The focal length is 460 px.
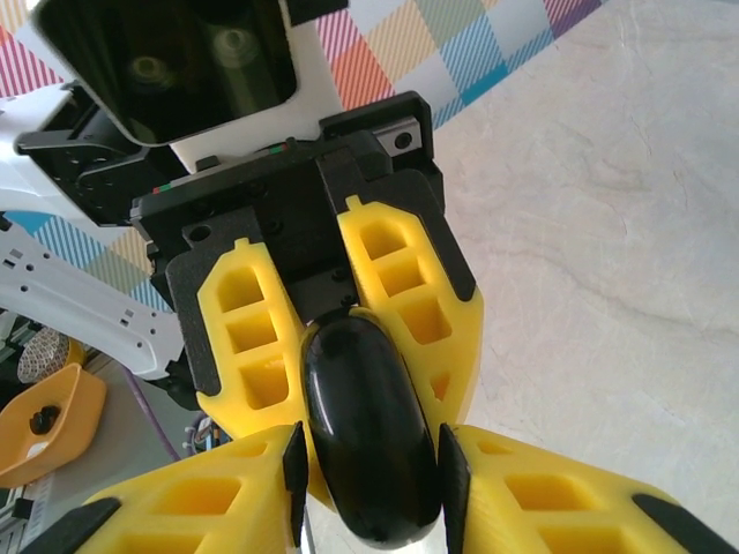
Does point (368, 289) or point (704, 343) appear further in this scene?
point (704, 343)

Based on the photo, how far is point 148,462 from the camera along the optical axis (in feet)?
2.067

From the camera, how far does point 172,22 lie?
81mm

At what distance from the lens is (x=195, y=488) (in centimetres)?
6.9

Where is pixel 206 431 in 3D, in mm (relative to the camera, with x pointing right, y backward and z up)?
(-195, -558, -189)

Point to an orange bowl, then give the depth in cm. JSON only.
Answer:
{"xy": [76, 418], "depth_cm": 70.9}

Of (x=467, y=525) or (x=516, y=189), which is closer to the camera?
(x=467, y=525)

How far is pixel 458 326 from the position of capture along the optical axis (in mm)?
103

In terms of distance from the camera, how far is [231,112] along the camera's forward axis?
105mm

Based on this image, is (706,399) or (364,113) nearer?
(364,113)

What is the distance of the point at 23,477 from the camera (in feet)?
2.383

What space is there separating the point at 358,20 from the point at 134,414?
0.685m

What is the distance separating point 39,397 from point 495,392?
0.818m

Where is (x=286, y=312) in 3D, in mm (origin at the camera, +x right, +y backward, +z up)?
(-18, -106, -8)

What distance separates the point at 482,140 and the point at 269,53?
0.589 meters

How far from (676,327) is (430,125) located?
0.340 m

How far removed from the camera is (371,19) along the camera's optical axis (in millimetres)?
638

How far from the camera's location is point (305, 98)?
0.419 ft
